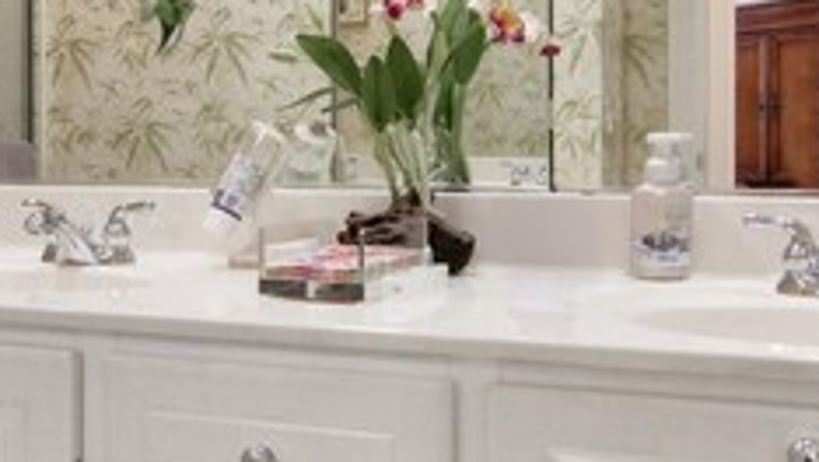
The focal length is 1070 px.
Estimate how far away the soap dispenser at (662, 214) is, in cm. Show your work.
Endpoints: (663, 131), (661, 279)
True span: about 18.9 cm
Span in the image = sqrt((663 - 661)^2 + (279 - 131)^2) = 148 px
Depth = focal length * true span / span in the image = 1070 * 18.9 / 148 = 136.6 cm
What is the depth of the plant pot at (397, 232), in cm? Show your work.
Endpoints: (347, 217), (474, 254)
True span: about 17.7 cm
Span in the image = sqrt((474 - 347)^2 + (254 - 217)^2) = 132 px
Depth = focal length * true span / span in the image = 1070 * 17.7 / 132 = 143.5 cm
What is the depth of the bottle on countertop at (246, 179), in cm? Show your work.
Endpoints: (275, 126), (215, 235)
True span: about 17.6 cm
Span in the image = sqrt((275 - 215)^2 + (235 - 126)^2) = 124 px
Depth = focal length * true span / span in the image = 1070 * 17.6 / 124 = 151.9 cm
